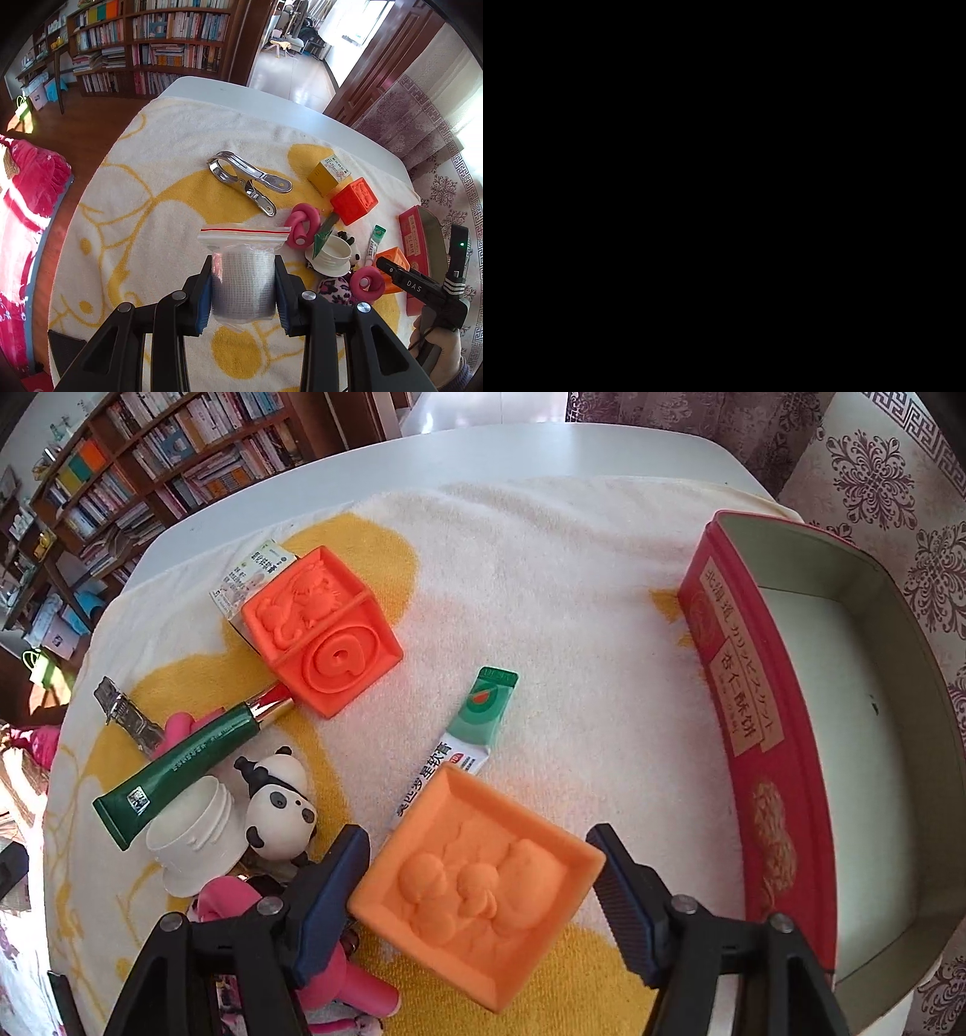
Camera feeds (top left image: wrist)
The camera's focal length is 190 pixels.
In this image, the depth of the steel clip @ x=247, y=181 is roughly 235 mm.
Between pixel x=154, y=180 and pixel x=178, y=261, the greater distance from the camera belongs to pixel x=154, y=180.
Of the towel @ x=169, y=169 and pixel x=263, y=252, the camera is farther from the towel @ x=169, y=169.
From the viewpoint of this photo, pixel x=266, y=104 is 382 mm away.
The z-distance from the camera to pixel x=158, y=156 is 246 mm.
Measured from the camera, the closer of pixel x=271, y=143 and pixel x=211, y=291 is pixel x=211, y=291.
